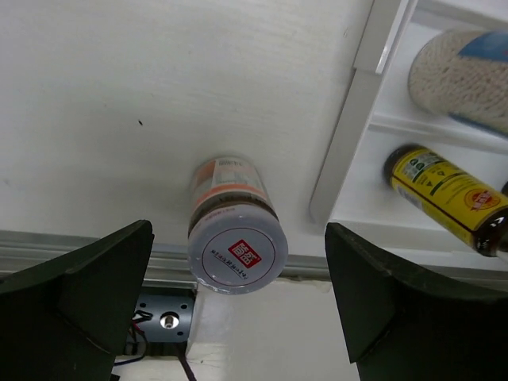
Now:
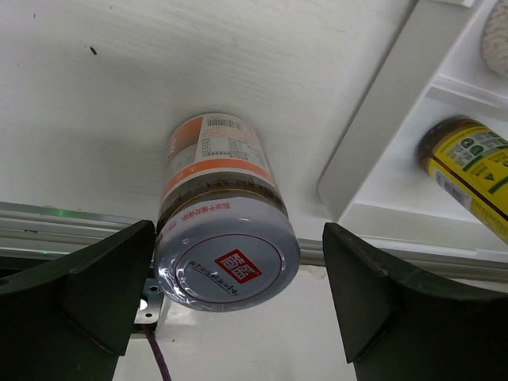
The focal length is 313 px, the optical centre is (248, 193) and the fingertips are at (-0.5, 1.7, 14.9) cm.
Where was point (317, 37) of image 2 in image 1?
[292, 99]
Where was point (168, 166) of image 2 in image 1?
[193, 195]
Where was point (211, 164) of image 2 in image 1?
[222, 188]
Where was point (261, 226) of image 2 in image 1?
[257, 221]
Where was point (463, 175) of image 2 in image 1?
[413, 186]
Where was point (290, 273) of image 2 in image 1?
[281, 260]
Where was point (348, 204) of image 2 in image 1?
[331, 215]
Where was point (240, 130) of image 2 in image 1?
[242, 167]
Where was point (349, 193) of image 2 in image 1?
[330, 206]
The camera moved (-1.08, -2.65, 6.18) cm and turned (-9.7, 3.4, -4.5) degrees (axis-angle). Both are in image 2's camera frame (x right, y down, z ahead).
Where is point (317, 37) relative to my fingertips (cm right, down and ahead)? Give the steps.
Same point in image 1: (292, 99)
Lens distortion: small
Without the rotation = (292, 99) rotated by (9.7, -3.4, 4.5) degrees = (285, 42)
Shift in x = 285 - 317 = -32 px
Pixels from centre = 285 - 248 = 37 px
Depth = (focal length * move right - pixels from centre * move ahead) / shift = (313 * (-1.08) - 37 * 6.18) / (-32) = (-338.04 - 228.66) / (-32) = -566.7 / (-32) = 17.7 cm
Right of the camera = (x - centre x) * depth / focal length = (317 - 248) * 17.7 / 313 = 3.9 cm
Down from the camera = (y - centre y) * depth / focal length = (37 - 193) * 17.7 / 313 = -8.8 cm
From the fingertips = (right, down, depth) - fingertips = (3.9, -8.8, 17.7) - (-0.5, 1.7, 14.9) = (4.4, -10.5, 2.8) cm
Between the fingers? no
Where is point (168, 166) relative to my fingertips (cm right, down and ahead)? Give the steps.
Same point in image 1: (193, 195)
Lens distortion: small
Without the rotation = (193, 195) rotated by (9.7, -3.4, 4.5) degrees = (175, 136)
Shift in y = 136 - 166 = -30 px
Pixels from centre = 136 - 193 = -57 px
Depth = (focal length * move down - pixels from centre * move ahead) / shift = (313 * (-2.65) - (-57) * 6.18) / (-30) = (-829.45 - (-352.26)) / (-30) = -477.19 / (-30) = 15.9 cm
Right of the camera = (x - centre x) * depth / focal length = (168 - 248) * 15.9 / 313 = -4.1 cm
Down from the camera = (y - centre y) * depth / focal length = (166 - 193) * 15.9 / 313 = -1.4 cm
From the fingertips = (right, down, depth) - fingertips = (-4.1, -1.4, 15.9) - (-0.5, 1.7, 14.9) = (-3.6, -3.1, 1.0) cm
Between the fingers? no
